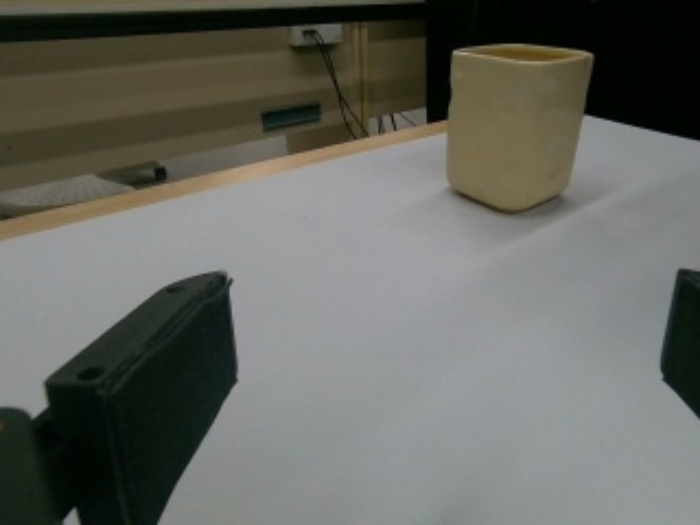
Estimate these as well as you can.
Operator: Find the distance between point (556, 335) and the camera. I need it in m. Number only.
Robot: 0.23
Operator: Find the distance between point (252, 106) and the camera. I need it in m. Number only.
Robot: 1.49
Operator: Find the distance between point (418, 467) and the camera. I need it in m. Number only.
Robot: 0.17
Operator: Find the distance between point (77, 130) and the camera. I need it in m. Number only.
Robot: 1.28
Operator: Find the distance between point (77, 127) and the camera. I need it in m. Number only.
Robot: 1.28
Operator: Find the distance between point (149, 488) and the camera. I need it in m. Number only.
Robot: 0.07
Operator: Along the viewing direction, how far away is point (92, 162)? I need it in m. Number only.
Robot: 1.33
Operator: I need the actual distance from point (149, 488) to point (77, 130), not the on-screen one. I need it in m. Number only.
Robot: 1.43
